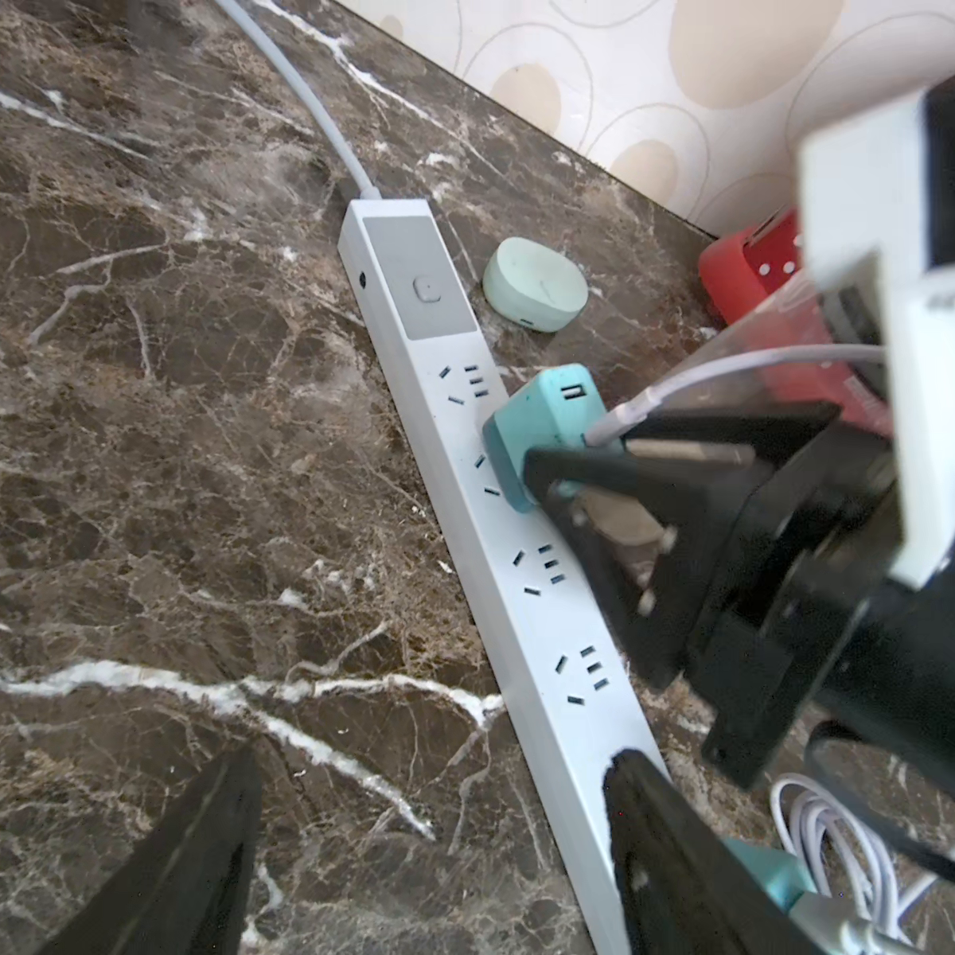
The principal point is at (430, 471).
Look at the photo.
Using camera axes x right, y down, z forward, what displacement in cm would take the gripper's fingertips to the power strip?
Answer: (5.7, 3.4, 11.3)
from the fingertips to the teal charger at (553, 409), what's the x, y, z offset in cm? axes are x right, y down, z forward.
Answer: (4.6, -7.3, 10.1)
